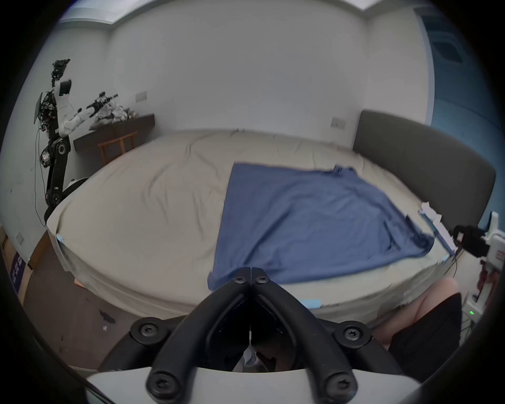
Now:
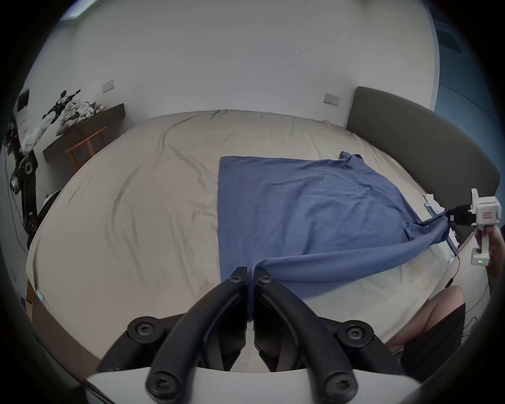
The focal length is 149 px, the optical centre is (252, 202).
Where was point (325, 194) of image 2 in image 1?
[312, 190]
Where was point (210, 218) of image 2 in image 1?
[222, 195]
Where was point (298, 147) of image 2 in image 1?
[298, 160]
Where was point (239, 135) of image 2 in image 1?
[252, 149]
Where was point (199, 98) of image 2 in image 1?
[221, 118]
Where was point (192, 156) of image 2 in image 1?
[213, 160]
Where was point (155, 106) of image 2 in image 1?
[182, 120]
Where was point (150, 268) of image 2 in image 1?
[173, 218]
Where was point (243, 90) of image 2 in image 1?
[259, 113]
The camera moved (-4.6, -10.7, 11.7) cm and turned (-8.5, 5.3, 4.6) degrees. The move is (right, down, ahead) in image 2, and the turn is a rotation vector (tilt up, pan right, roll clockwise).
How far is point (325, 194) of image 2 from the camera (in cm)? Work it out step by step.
Match in image 1: (312, 190)
Lens distortion: too large to triangulate
Estimated depth: about 37.8 cm
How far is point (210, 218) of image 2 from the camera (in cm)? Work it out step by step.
Match in image 1: (222, 195)
Lens distortion: small
With the camera's turn undone = (222, 195) rotated by (8.5, -5.3, -4.6) degrees = (205, 175)
Shift in y = 175 - 218 = -43 px
Pixels from centre = 175 - 202 = -27 px
Depth = (focal length * move down - pixels from centre * move ahead) / shift = (149 * (-10.7) - (-27) * 11.7) / (-43) = (-1594.3 - (-315.9)) / (-43) = -1278.4 / (-43) = 29.7 cm
